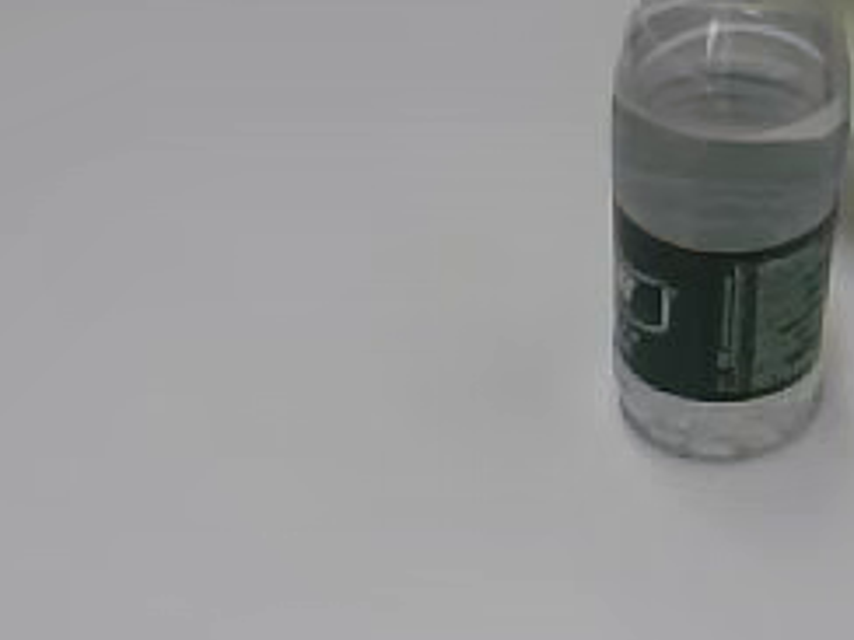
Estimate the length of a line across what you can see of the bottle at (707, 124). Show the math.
Physical size ≈ 5.6 cm
Edge pixels: (614, 124), (845, 124)
Size in the image = 845 - 614 = 231 px
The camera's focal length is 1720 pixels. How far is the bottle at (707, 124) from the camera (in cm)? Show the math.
Depth = focal length * physical size / size in the image = 1720 * 5.6 / 231 = 41.7 cm
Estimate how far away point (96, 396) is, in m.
0.506
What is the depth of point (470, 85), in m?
0.609
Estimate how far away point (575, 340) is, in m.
0.518
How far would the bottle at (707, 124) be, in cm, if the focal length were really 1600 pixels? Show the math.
Depth = focal length * physical size / size in the image = 1600 * 5.6 / 231 = 38.8 cm
